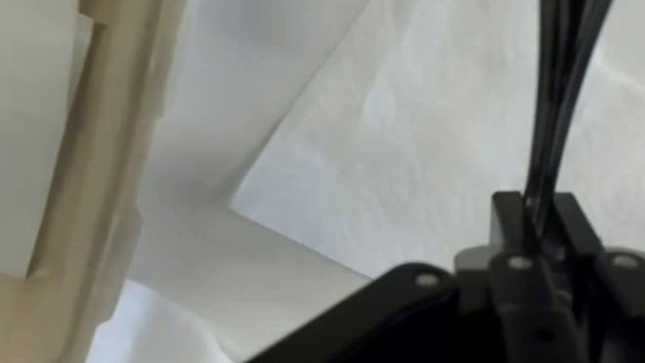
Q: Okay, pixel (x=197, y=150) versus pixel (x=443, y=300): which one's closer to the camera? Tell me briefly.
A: Pixel (x=443, y=300), it seems.
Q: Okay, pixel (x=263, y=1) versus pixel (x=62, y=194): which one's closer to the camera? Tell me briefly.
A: Pixel (x=263, y=1), it seems.
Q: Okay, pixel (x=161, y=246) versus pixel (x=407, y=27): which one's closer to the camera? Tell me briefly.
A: Pixel (x=407, y=27), it seems.
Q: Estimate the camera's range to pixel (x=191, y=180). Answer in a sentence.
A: It's about 0.257 m away.
